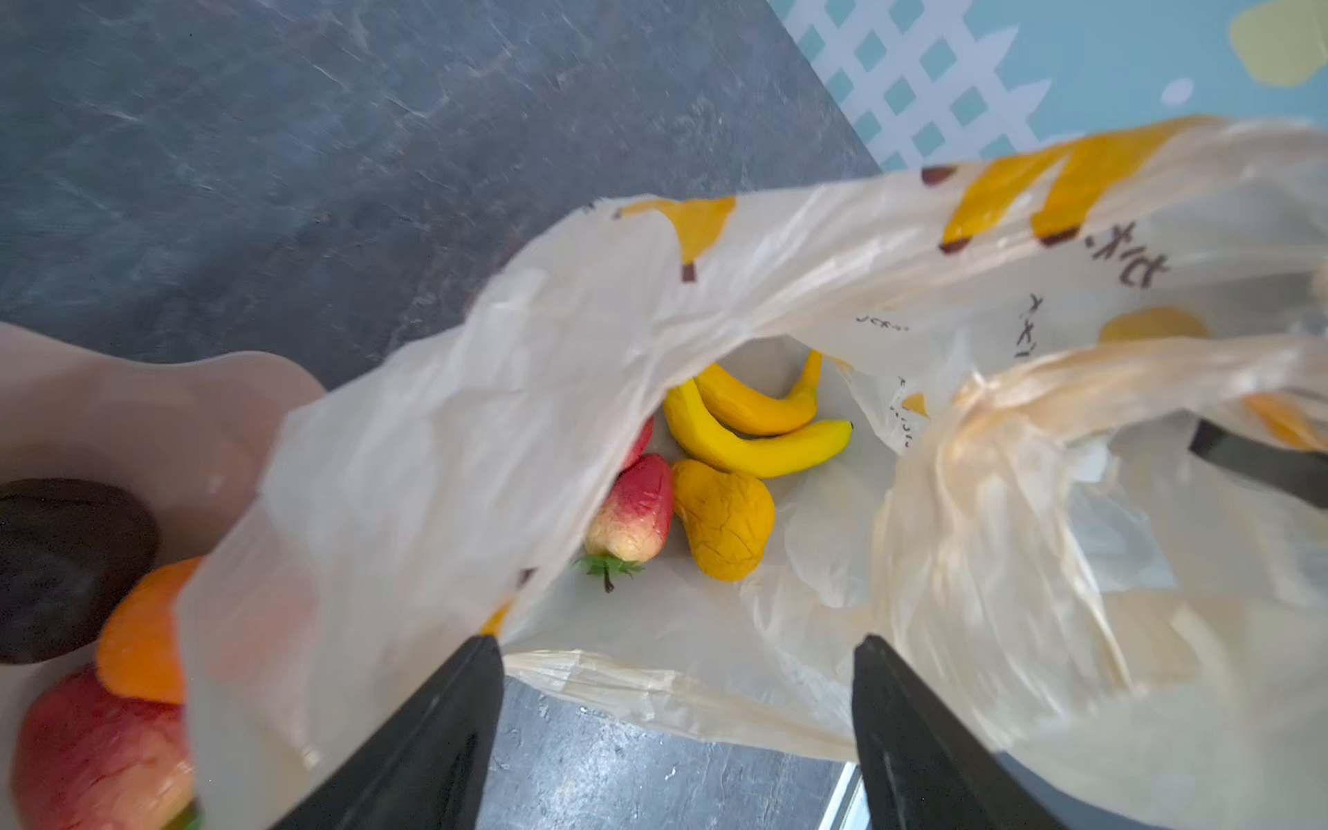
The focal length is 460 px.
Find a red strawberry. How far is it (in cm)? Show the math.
Location: (629, 526)
Edges: (602, 574), (668, 466)
Apparent size = √((668 - 602)² + (574 - 466)²) = 127 px
True size ≈ 7.2 cm
Distance = focal length × true size / apparent size = 460 × 7.2 / 127 = 26.1 cm
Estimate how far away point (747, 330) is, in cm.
12.4
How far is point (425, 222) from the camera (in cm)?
30.4
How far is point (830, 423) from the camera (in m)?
0.388
